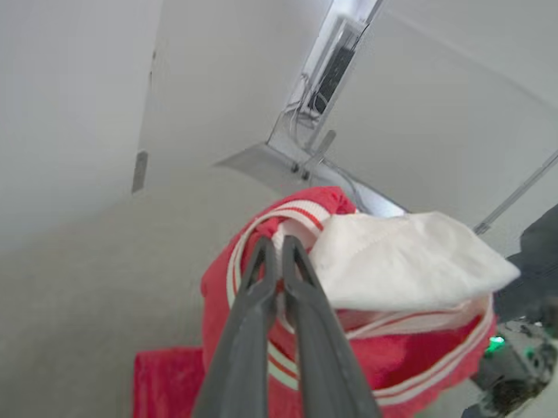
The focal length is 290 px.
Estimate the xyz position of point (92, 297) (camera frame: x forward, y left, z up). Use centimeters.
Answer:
(25.4, 16.5, -7.9)

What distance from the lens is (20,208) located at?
36.0 cm

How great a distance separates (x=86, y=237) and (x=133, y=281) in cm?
7.5

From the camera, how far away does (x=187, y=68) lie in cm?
46.6

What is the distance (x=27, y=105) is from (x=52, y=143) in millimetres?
59

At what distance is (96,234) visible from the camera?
1.007 feet

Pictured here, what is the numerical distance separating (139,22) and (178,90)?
0.140 metres

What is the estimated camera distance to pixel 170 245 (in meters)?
0.328

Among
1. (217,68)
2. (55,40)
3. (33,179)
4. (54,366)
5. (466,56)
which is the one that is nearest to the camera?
(54,366)

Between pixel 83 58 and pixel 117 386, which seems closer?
pixel 117 386

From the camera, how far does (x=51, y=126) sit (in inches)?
13.12

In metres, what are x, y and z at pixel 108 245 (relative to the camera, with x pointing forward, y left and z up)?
(0.300, 0.178, -0.039)

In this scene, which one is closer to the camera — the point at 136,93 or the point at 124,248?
the point at 124,248

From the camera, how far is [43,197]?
381 mm

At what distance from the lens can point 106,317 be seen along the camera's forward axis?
246 mm

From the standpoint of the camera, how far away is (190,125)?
0.575 meters

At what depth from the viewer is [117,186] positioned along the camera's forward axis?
48.8 cm

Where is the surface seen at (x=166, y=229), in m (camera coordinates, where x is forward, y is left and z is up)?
(0.347, 0.135, -0.025)

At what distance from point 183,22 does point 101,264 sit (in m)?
0.343

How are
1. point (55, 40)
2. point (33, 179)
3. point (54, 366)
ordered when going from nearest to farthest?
point (54, 366) → point (55, 40) → point (33, 179)

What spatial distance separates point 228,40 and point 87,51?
0.286m

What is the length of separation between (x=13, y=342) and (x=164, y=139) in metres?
0.389

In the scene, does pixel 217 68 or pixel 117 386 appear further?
pixel 217 68
